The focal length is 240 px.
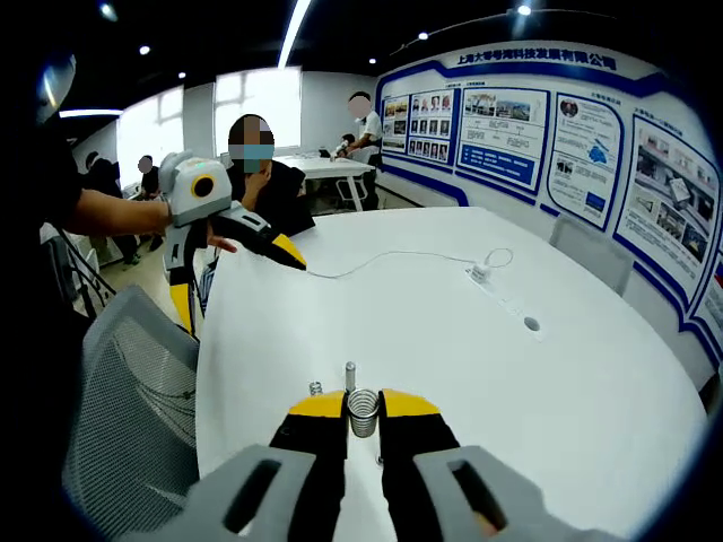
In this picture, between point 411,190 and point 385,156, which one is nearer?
point 411,190

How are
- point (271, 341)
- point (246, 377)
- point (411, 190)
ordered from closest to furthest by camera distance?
point (246, 377) → point (271, 341) → point (411, 190)

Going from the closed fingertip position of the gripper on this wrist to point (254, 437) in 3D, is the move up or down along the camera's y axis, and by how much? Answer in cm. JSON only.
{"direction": "down", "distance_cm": 12.5}

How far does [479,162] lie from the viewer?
221.0 centimetres

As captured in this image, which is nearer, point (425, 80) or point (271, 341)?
point (271, 341)

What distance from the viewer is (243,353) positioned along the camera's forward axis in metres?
0.319

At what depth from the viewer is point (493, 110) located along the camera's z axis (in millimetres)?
1756

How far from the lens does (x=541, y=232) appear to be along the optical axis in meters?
1.747

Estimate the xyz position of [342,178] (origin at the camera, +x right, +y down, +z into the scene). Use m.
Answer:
(-0.231, -1.024, 2.270)

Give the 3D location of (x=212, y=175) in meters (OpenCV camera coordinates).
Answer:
(-0.159, -0.108, 0.194)

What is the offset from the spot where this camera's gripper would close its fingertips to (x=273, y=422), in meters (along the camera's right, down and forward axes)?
(-0.115, 0.112, 0.110)

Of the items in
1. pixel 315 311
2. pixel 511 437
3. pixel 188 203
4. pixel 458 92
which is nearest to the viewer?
pixel 188 203

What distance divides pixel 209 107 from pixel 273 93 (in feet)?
4.046

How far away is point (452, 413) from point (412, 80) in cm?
412.4

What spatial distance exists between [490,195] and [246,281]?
2.557m

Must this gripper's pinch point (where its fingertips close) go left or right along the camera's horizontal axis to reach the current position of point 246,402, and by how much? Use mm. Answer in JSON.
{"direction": "left", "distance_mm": 159}

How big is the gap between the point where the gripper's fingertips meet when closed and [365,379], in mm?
191

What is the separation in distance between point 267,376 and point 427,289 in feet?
1.129

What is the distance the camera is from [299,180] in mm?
958

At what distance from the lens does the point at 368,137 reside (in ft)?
7.647

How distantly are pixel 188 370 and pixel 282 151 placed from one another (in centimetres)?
449.2

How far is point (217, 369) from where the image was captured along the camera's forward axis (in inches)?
11.30

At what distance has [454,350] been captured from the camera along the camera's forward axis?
346 mm

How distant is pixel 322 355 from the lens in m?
0.333

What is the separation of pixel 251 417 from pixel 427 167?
353.9 cm

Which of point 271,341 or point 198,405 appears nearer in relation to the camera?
point 198,405

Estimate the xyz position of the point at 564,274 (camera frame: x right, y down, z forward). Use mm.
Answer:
(648, -15, 578)
